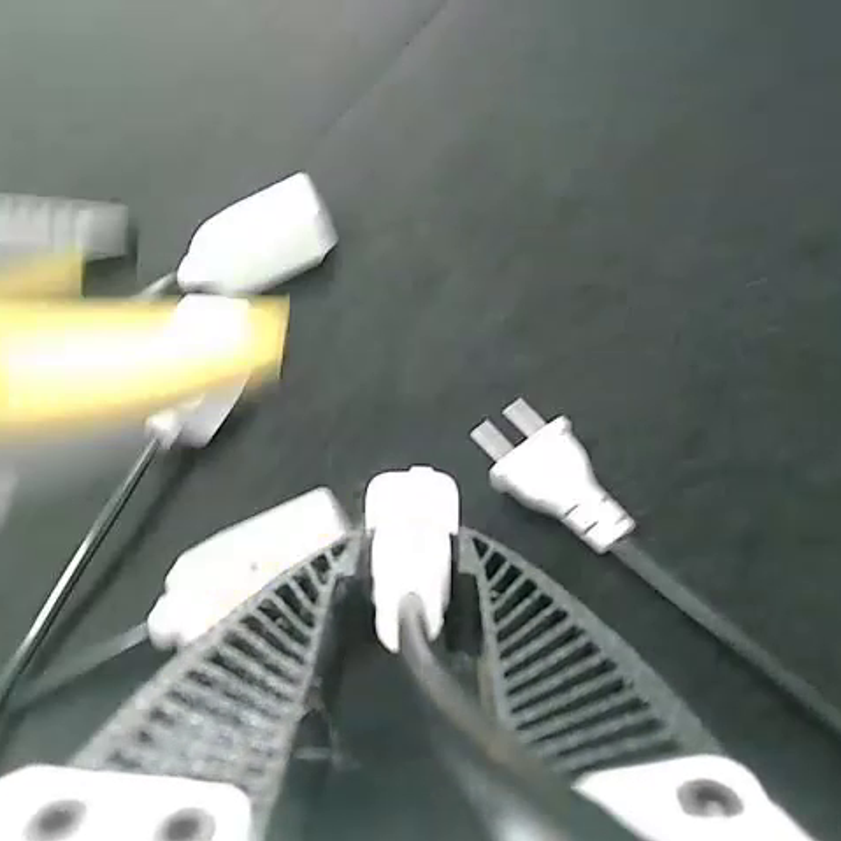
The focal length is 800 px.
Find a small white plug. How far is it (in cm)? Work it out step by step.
Pixel: (546, 473)
Endpoints: (519, 501), (589, 457)
Apparent size = √((589 − 519)² + (501 − 457)²) = 83 px
True size ≈ 2.3 cm
Distance = focal length × true size / apparent size = 800 × 2.3 / 83 = 22.2 cm
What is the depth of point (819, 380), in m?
0.222
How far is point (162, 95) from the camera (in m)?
0.384
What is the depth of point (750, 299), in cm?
24.1
